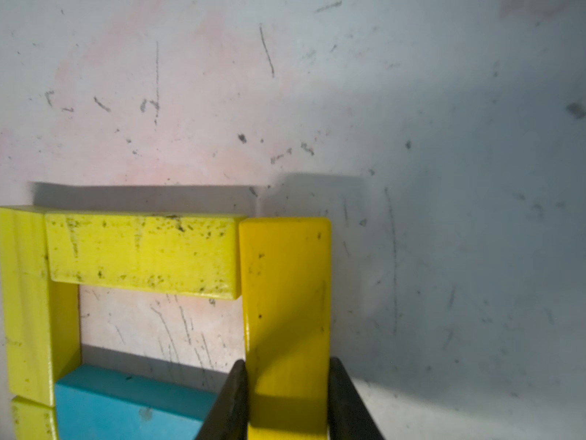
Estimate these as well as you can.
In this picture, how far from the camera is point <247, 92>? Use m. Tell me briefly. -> It's about 0.101 meters away.
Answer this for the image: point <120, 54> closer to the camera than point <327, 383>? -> No
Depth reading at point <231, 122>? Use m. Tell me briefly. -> About 0.103 meters from the camera.
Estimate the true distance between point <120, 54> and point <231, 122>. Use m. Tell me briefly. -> Straight line: 0.061 meters.
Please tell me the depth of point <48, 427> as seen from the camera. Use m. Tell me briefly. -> I'd estimate 0.117 meters.
